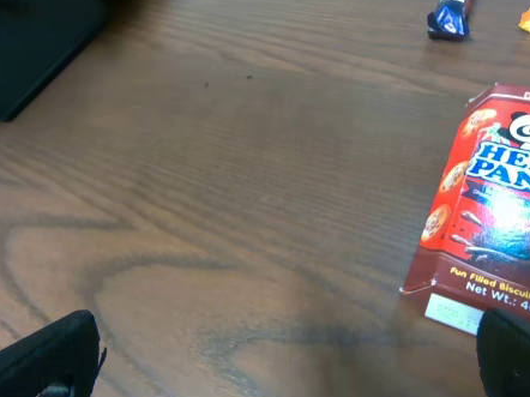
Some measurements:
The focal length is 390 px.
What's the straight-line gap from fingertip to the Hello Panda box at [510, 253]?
Distance is 12.3 cm.
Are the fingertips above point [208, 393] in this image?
Yes.
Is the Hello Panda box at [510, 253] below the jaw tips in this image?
No.
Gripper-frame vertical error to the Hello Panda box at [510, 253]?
Move the gripper 2.0 cm down.
